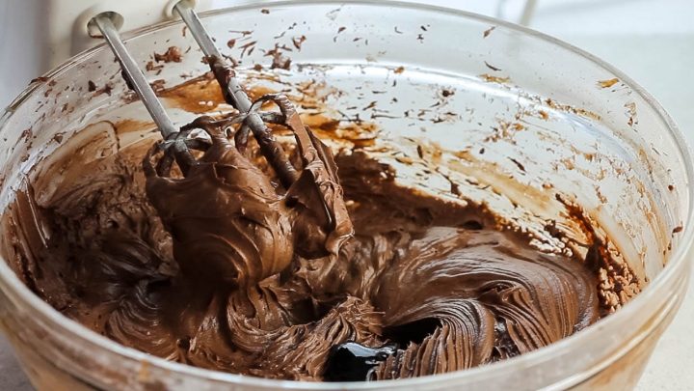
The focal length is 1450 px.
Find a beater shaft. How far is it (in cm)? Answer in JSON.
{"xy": [138, 80], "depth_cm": 58.8}
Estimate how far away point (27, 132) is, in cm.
61.0
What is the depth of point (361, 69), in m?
0.693
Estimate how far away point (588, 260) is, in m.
0.652
